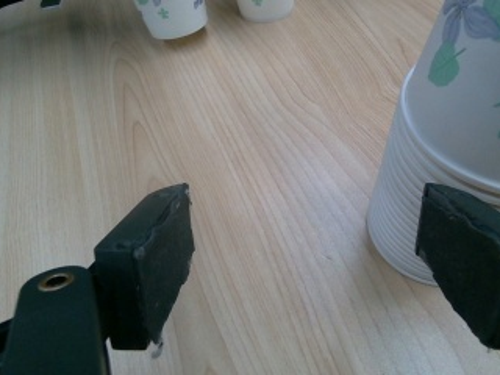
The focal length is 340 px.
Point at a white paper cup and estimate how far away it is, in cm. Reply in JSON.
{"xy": [174, 17], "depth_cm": 27.8}
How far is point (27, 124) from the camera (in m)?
0.27
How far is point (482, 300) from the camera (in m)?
0.07
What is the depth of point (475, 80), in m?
0.09
